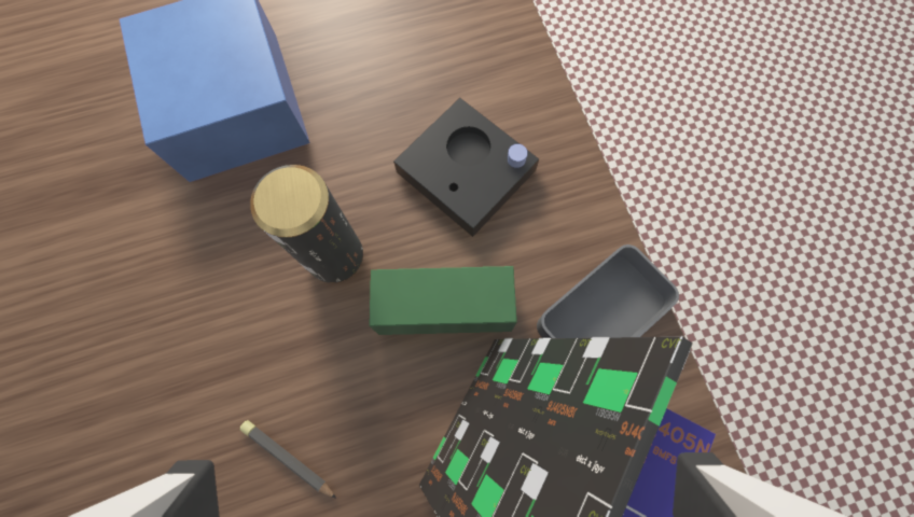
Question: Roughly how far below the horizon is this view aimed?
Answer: around 73°

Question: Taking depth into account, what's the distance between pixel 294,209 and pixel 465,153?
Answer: around 0.198 meters

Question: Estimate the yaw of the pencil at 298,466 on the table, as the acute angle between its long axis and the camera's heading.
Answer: around 53°

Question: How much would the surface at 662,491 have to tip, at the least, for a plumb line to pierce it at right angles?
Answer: around 0°

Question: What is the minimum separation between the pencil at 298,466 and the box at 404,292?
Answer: around 0.119 meters

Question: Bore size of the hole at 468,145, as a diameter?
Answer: around 0.042 meters

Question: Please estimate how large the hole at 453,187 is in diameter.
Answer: around 0.009 meters

